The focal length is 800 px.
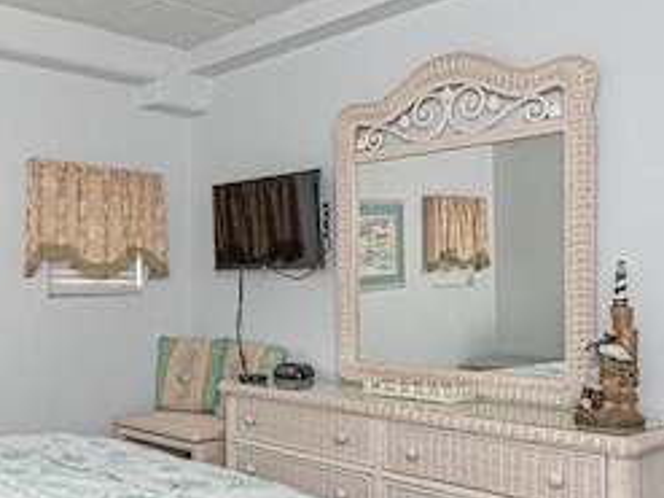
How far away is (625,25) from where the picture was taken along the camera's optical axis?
294 cm

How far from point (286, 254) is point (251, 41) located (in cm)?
107

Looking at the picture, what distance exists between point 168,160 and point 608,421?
9.25ft

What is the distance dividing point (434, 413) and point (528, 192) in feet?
2.95

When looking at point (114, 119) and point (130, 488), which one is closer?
point (130, 488)

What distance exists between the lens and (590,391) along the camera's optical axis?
262 centimetres

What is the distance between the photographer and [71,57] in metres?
3.80

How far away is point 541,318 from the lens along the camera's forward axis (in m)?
3.01

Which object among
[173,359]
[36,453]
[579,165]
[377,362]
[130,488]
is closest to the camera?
[130,488]

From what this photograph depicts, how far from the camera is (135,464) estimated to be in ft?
7.83

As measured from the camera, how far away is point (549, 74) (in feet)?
9.95

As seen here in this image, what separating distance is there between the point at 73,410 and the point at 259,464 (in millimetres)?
1123

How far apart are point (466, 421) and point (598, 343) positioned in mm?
483

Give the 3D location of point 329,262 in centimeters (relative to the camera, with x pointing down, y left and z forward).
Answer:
(7, 3, 382)

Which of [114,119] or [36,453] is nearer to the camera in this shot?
[36,453]

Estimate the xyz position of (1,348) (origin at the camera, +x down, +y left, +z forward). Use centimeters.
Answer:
(48, 159, 361)

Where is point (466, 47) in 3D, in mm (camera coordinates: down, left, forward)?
(-787, -506, 3347)

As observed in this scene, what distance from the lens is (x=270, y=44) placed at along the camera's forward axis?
3.91 metres

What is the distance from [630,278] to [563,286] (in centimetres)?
21

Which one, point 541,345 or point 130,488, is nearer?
point 130,488

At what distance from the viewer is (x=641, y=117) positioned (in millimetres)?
2878

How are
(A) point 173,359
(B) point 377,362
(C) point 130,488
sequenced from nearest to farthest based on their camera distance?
(C) point 130,488, (B) point 377,362, (A) point 173,359

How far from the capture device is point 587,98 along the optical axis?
9.66 ft
